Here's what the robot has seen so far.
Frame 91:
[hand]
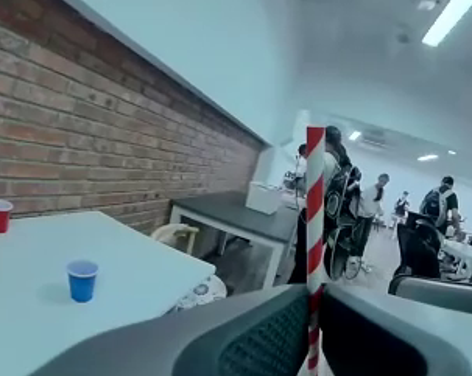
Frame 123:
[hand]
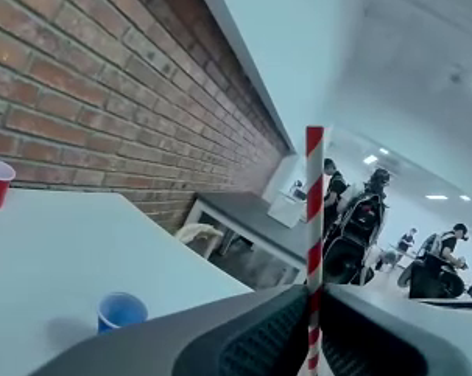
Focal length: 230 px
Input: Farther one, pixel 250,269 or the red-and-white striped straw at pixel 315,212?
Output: pixel 250,269
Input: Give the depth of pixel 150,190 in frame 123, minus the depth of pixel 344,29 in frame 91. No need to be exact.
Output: -4 ft
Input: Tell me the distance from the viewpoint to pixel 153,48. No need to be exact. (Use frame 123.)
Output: 2 ft
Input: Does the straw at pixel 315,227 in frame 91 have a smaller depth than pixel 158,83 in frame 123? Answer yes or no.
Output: yes
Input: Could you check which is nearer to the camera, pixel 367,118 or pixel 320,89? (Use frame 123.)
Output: pixel 320,89
